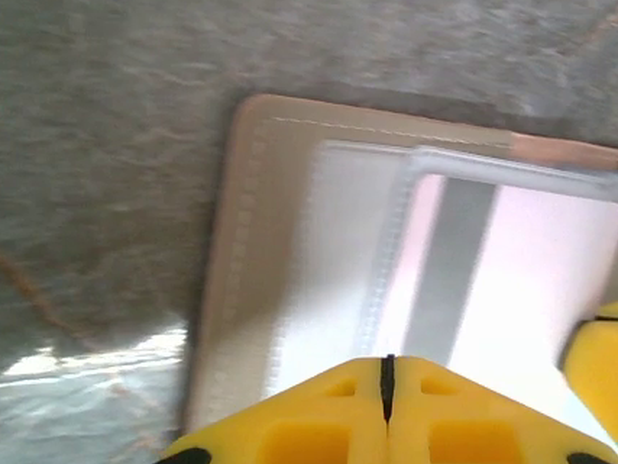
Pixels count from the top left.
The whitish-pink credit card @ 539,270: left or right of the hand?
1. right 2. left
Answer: 1. right
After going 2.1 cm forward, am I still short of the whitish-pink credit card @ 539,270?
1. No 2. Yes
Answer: 2. Yes
